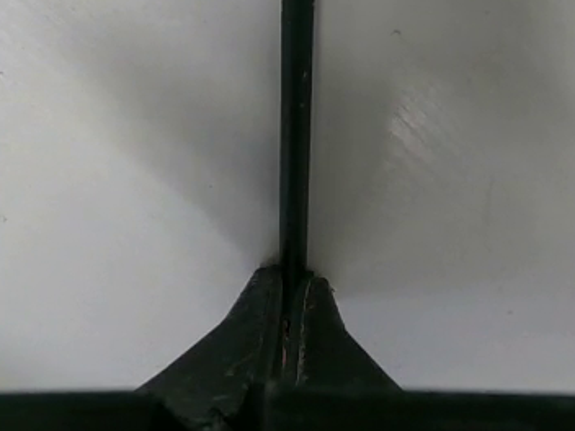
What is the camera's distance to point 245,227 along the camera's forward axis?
13.7 centimetres

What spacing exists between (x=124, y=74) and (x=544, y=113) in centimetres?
7.4

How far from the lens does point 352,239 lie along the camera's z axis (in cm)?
13.7

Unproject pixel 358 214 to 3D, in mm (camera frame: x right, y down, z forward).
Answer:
(15, 0, 132)

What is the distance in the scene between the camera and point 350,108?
114mm

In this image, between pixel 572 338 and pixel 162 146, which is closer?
pixel 162 146

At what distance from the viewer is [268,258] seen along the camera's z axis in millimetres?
144

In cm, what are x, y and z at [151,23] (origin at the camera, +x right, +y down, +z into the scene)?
(-2.2, -3.1, 10.5)

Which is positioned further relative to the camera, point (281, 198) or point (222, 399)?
point (281, 198)

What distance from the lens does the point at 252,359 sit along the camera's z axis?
0.299ft

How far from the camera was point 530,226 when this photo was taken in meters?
0.131

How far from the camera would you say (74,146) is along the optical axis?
0.124 m

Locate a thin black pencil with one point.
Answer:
(298, 26)

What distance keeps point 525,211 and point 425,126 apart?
31 mm

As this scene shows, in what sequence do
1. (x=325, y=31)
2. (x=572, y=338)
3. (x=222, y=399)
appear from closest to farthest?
1. (x=222, y=399)
2. (x=325, y=31)
3. (x=572, y=338)

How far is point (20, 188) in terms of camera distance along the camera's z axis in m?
0.133

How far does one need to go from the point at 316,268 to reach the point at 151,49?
2.42 inches
